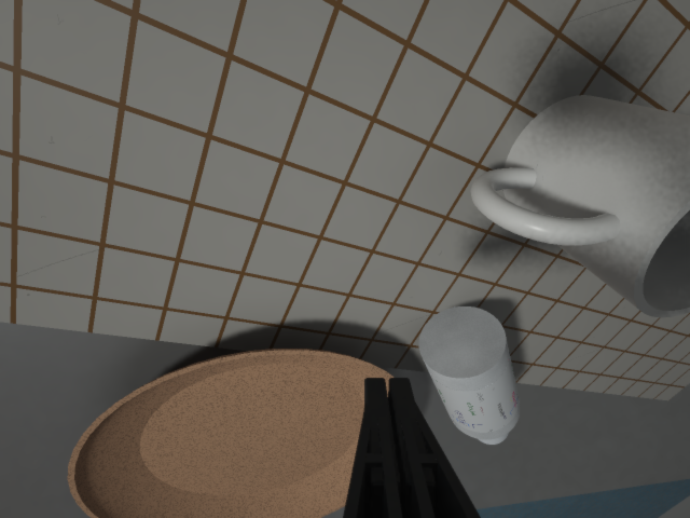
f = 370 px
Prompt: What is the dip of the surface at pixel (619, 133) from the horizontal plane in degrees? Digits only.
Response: 88

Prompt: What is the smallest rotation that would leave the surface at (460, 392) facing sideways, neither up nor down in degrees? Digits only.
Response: 55

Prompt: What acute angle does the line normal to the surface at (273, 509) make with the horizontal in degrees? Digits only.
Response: 59

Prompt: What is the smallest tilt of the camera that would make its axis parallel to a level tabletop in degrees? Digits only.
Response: 53

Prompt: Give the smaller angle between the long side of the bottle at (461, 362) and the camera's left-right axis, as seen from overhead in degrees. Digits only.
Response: 67

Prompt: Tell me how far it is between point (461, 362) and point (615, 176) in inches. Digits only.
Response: 5

